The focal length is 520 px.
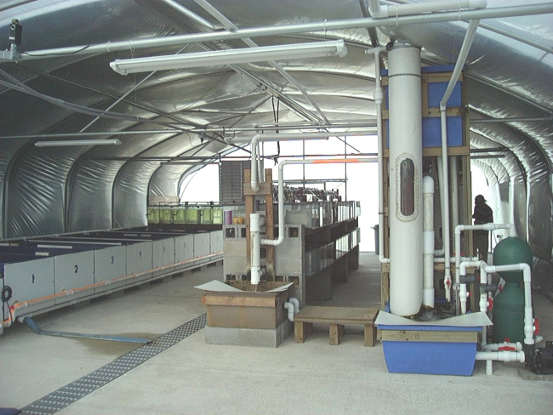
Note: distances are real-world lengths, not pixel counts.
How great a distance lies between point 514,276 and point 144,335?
15.0ft

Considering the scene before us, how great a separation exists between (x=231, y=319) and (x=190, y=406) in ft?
6.18

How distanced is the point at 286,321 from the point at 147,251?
4462 mm

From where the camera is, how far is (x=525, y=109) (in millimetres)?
8023

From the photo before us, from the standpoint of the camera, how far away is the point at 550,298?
866 centimetres

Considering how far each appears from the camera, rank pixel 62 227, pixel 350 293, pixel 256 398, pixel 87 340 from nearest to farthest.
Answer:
pixel 256 398 < pixel 87 340 < pixel 350 293 < pixel 62 227

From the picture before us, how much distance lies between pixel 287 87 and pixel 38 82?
4460 mm

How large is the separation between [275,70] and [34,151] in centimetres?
636

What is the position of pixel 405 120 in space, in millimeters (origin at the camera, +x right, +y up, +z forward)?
(1400, 947, 5680)

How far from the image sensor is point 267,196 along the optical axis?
720cm

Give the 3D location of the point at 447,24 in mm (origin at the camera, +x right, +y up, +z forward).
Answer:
(1816, 1942, 5539)

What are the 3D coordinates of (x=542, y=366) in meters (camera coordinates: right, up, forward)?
(2.55, -1.52, 5.02)

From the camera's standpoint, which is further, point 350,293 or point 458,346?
point 350,293

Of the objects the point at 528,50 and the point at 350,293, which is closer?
the point at 528,50

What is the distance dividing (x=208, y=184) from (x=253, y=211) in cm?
1242

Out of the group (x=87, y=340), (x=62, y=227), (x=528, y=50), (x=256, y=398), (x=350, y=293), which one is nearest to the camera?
(x=256, y=398)

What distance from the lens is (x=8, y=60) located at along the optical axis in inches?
225

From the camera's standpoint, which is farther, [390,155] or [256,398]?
[390,155]

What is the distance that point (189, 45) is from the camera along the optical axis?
7531 mm

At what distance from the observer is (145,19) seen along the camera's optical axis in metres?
6.66

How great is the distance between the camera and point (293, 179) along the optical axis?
17.3 meters

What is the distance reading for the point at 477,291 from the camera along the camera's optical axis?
640cm

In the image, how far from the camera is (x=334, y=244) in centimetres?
1020
